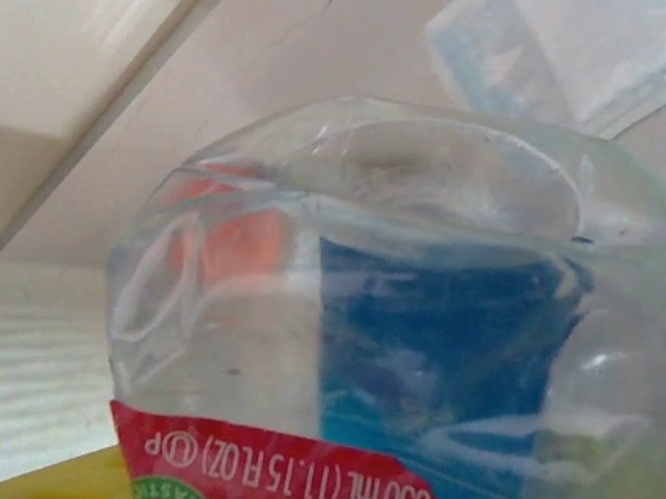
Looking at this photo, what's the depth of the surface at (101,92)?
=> Approximately 542 mm
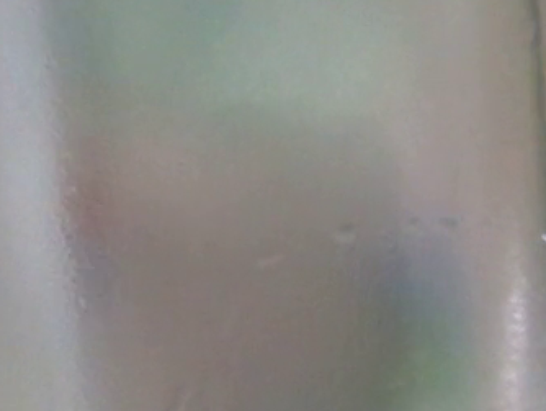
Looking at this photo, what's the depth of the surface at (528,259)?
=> Approximately 60 mm
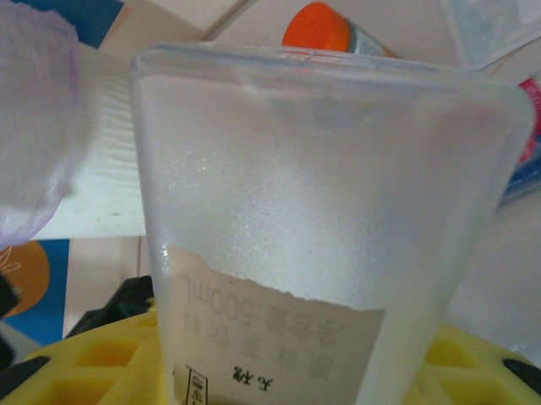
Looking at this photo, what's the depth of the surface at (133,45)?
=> Approximately 635 mm
